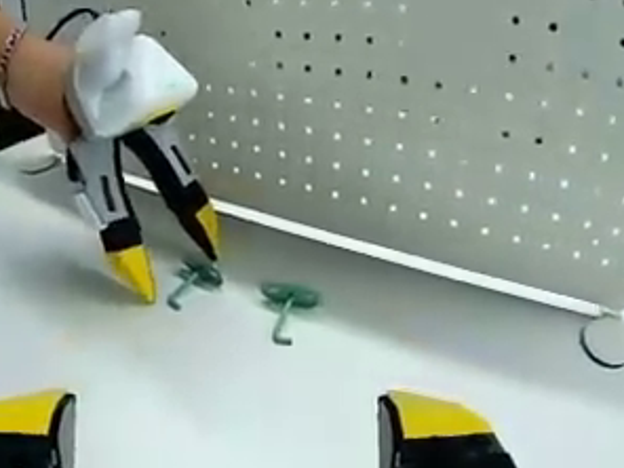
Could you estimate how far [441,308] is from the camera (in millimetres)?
331

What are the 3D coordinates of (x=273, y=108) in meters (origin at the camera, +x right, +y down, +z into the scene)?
(-0.031, -0.105, 0.365)

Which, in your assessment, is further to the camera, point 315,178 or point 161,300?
point 315,178

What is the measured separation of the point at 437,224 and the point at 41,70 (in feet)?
1.048

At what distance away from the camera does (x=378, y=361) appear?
0.936 feet

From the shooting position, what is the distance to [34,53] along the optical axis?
9.90 inches

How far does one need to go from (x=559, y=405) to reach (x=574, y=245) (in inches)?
4.63

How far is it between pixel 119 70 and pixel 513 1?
10.11 inches

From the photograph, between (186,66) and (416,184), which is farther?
(186,66)

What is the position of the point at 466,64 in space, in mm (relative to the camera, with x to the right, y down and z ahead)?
(110, -110, 277)

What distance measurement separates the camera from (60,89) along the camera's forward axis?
0.861 feet

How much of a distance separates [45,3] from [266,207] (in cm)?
38.4

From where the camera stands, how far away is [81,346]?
0.275m

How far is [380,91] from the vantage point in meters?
0.315

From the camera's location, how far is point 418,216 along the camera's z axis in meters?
0.350

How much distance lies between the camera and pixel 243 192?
1.396ft

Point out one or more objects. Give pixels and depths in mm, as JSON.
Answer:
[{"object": "pegboard", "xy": [443, 30], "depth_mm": 272}]
